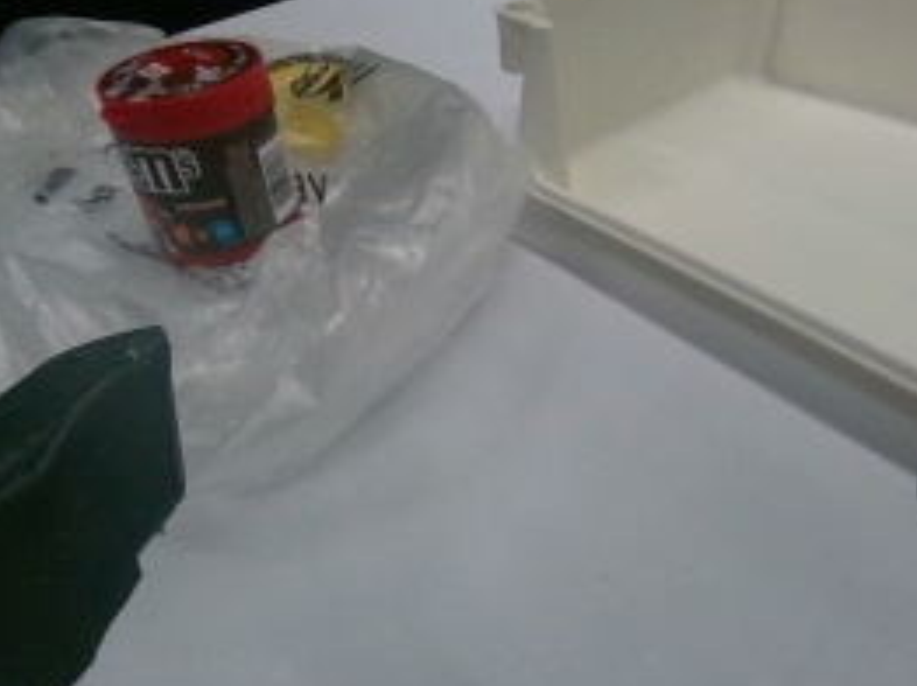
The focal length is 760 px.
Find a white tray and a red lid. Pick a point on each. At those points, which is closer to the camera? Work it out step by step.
White tray: pixel (876, 124), depth ≈ 36.9 cm
Red lid: pixel (187, 89), depth ≈ 27.8 cm
Depths: 27.8 < 36.9
Closer to the camera: red lid
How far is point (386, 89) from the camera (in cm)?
31.6
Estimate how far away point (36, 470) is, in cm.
6.0
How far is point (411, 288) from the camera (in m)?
0.21
